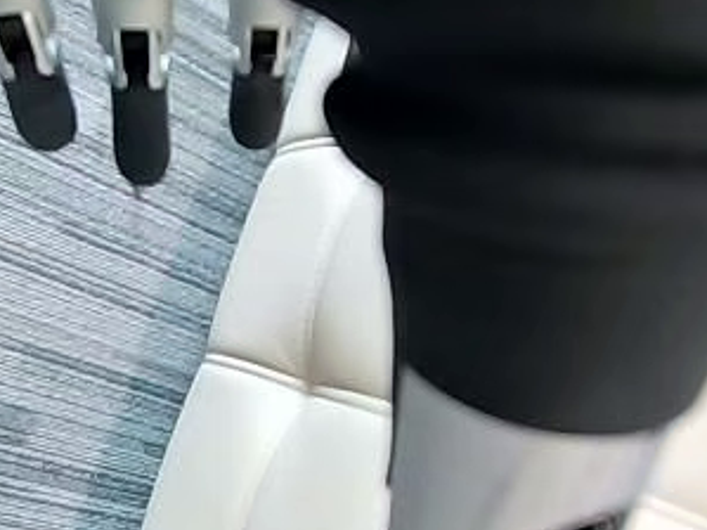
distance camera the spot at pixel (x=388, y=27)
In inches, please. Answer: about 3 inches
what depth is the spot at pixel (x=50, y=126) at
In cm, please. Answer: about 16 centimetres
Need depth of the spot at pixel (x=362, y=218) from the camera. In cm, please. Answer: about 49 centimetres
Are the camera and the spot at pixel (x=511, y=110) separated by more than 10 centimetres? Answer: no
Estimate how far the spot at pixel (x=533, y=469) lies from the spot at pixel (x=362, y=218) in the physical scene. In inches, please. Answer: about 16 inches
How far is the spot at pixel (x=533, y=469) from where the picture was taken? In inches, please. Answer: about 3 inches
